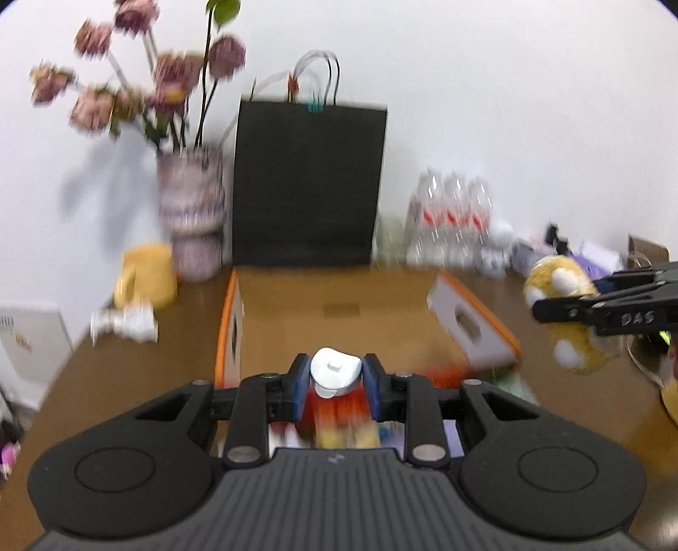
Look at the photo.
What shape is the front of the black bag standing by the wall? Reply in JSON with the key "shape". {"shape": "rectangular"}
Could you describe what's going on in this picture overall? A black gripper in the foreground holds a small rounded white object in front of an open box on a table. Behind the box are a vase of dried-looking flowers, a black bag and some clear bottles, with a yellow mug off to the left. On the right, another gripper holds something soft in yellow and white.
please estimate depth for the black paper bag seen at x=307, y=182 51.6 cm.
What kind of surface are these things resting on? A brown tabletop
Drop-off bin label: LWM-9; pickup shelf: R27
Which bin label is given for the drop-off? The drop-off bin label is LWM-9.
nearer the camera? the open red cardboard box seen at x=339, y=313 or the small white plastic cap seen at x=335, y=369 The small white plastic cap.
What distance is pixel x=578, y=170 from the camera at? 70.7 cm.
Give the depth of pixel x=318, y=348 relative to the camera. 41.9 cm.
